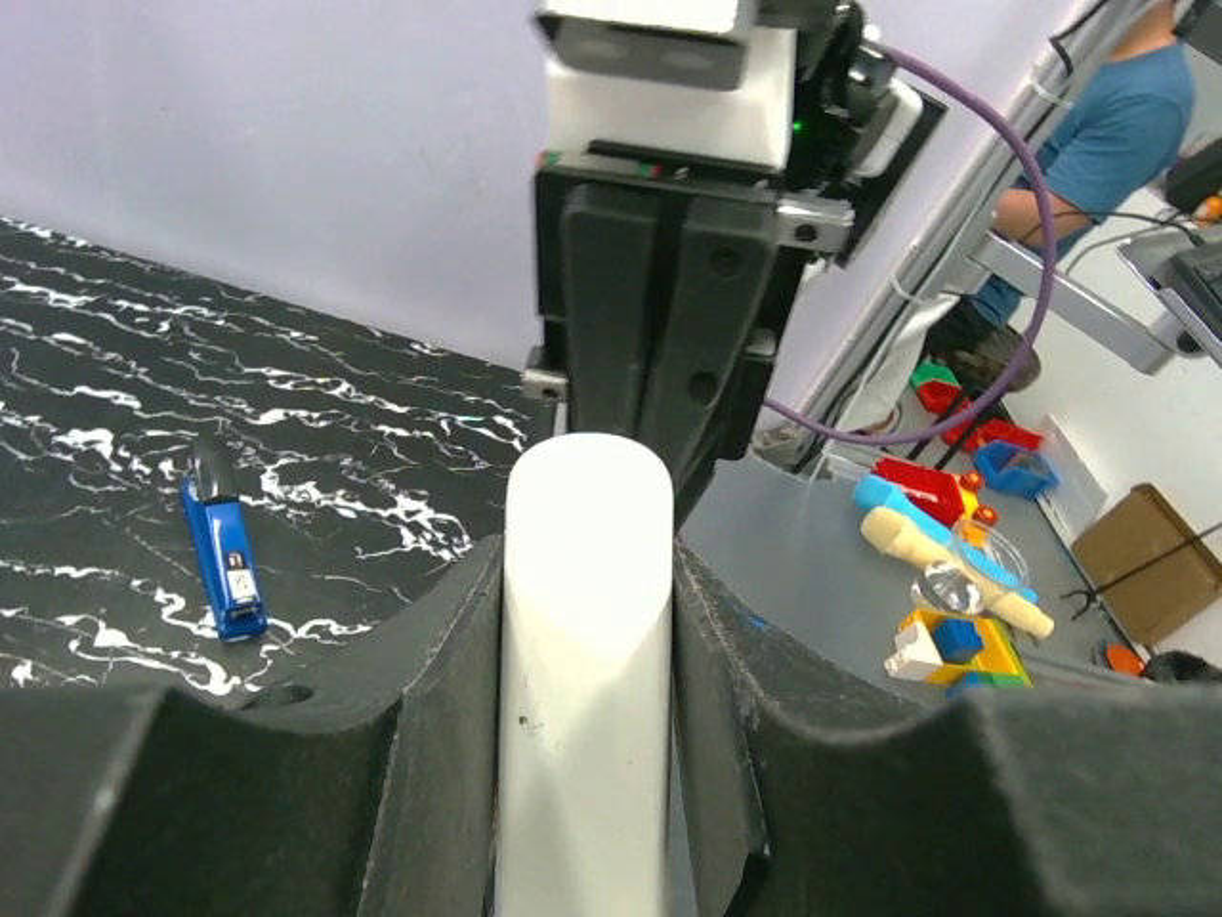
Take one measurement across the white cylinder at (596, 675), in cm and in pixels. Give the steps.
Real span ≈ 2.7 cm
Edges: (500, 674), (668, 677)
Apparent span = √((668 - 500)² + (677 - 674)²) = 168 px
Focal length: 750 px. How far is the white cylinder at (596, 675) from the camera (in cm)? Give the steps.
Distance from the camera = focal length × real span / apparent span = 750 × 2.7 / 168 = 12.1 cm
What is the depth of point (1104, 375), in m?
2.527
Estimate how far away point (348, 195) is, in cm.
74.7
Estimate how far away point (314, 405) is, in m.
0.701
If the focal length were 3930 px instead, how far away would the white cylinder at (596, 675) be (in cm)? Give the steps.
Distance from the camera = focal length × real span / apparent span = 3930 × 2.7 / 168 = 63.2 cm
